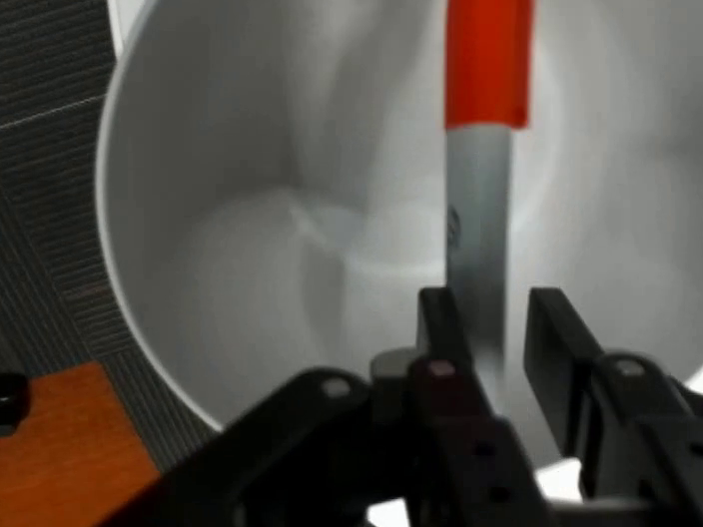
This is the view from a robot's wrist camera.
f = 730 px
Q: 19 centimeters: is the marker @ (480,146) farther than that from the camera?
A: no
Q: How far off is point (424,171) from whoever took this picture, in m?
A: 0.234 meters
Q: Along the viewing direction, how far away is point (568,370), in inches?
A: 5.4 inches
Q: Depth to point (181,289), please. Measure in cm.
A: 20.0 centimeters
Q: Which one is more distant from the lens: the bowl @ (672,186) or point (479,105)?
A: the bowl @ (672,186)
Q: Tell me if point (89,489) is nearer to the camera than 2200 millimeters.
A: yes
